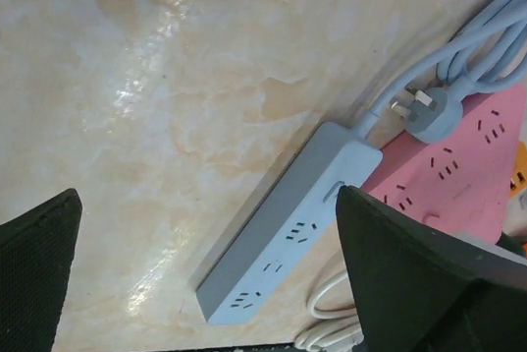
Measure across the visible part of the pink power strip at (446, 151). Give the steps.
True span ≈ 9.2 cm
Opposite edges: (392, 140), (514, 165)
Span in pixels = √((514 - 392)² + (165 - 140)²) = 125 px
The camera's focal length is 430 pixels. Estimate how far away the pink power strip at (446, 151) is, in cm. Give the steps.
Depth = focal length · true span / span in pixels = 430 · 9.2 / 125 = 31.6 cm
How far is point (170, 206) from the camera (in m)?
0.263
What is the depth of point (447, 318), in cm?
8.0
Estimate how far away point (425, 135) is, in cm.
28.3
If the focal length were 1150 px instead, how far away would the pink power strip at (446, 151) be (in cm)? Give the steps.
Depth = focal length · true span / span in pixels = 1150 · 9.2 / 125 = 84.6 cm
